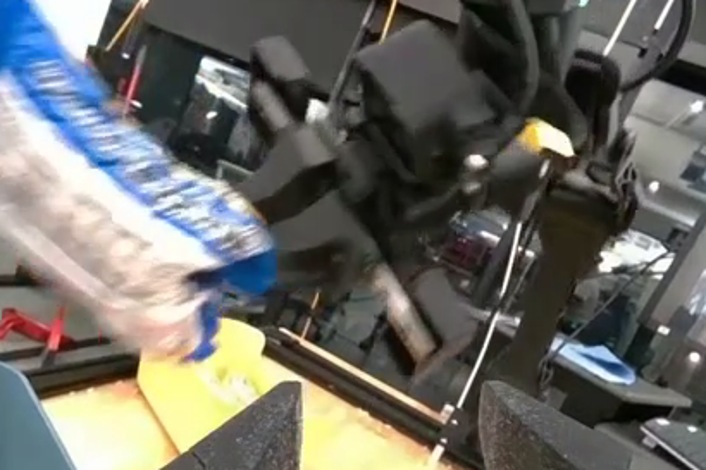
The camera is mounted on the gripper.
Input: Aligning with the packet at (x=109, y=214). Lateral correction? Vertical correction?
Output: left by 9.0 centimeters; up by 1.9 centimeters
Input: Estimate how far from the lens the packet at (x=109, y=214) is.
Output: approximately 19.4 centimeters
